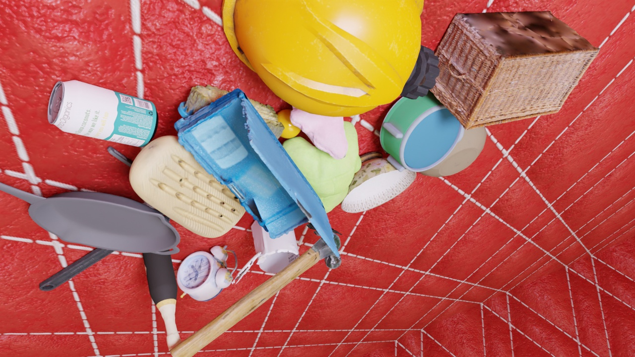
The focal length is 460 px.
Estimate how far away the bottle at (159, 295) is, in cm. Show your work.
Edge pixels: (156, 253), (172, 347)
Real size ~ 16.1 cm
Size in the image = sqrt((172 - 156)**2 + (347 - 253)**2) = 95 px
Depth = focal length * real size / size in the image = 460 * 16.1 / 95 = 78.0 cm
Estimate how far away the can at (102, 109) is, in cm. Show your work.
Edge pixels: (49, 100), (156, 127)
Real size ~ 12.0 cm
Size in the image = sqrt((156 - 49)**2 + (127 - 100)**2) = 110 px
Depth = focal length * real size / size in the image = 460 * 12.0 / 110 = 50.2 cm
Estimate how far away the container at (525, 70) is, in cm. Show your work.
Edge pixels: (435, 51), (598, 50)
Real size ~ 23.0 cm
Size in the image = sqrt((598 - 435)**2 + (51 - 50)**2) = 163 px
Depth = focal length * real size / size in the image = 460 * 23.0 / 163 = 64.9 cm
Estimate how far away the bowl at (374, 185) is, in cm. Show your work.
Edge pixels: (381, 158), (355, 213)
Real size ~ 10.8 cm
Size in the image = sqrt((381 - 355)**2 + (213 - 158)**2) = 61 px
Depth = focal length * real size / size in the image = 460 * 10.8 / 61 = 81.4 cm
